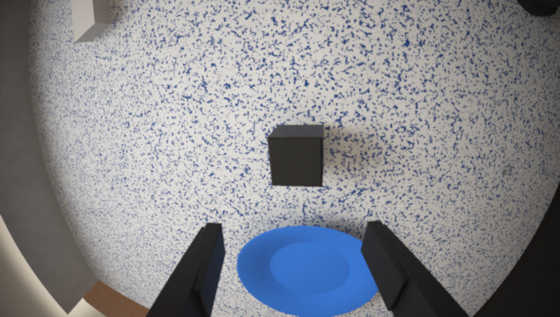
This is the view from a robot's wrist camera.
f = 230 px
Input: to point at the cube located at (296, 155) how must the gripper move in left right and up down
Output: 8 millimetres right, 10 millimetres up.
Input: In the wrist camera image, what side-to-side and up-down translation aligns the tool tip with the plate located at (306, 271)?
Output: 31 millimetres right, 164 millimetres down.
Input: The surface at (136, 110) relative to the end effector axis, up/down, as seen from the wrist camera?
Output: 42 millimetres up.
Input: How far do you have to raise or lower the gripper, in its own frame, to point straight at the surface at (108, 47)?
Output: 130 millimetres up.
Input: Is the nut less than 140 millimetres away from the gripper tips or not? True or false?
Output: False.
Input: Is the target, the surface at (152, 70), left or right of where the fingers are?
Output: Left.
Input: Which one, up or down in the camera frame, makes the tool point straight at the surface at (152, 70)?
Output: Up.
